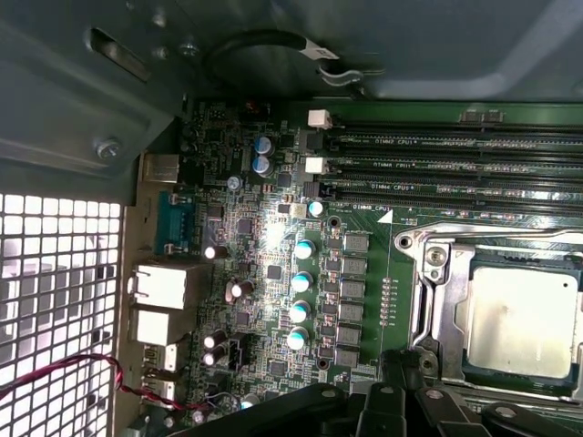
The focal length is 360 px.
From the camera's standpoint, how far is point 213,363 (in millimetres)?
167

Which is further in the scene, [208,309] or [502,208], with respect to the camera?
[208,309]

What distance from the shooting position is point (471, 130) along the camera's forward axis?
0.502ft

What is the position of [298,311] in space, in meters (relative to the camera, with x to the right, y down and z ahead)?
(0.004, 0.039, 0.162)

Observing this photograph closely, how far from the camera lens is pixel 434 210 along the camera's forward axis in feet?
0.515

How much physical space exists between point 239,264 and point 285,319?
34 millimetres

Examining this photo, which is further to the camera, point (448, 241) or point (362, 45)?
point (448, 241)

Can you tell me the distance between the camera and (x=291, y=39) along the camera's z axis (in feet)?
0.388

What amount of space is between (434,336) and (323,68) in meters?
0.119

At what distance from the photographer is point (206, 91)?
0.163 metres

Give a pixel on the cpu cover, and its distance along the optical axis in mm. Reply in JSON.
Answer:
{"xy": [428, 305], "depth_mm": 154}

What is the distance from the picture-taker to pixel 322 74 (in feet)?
0.471

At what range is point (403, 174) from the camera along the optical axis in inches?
6.27

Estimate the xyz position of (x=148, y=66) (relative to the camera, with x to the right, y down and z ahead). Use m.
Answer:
(-0.044, -0.050, 0.113)

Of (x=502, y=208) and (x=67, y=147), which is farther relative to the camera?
(x=502, y=208)

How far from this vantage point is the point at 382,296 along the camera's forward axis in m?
0.162

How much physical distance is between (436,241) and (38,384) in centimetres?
15.6

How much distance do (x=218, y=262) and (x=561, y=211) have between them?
151mm
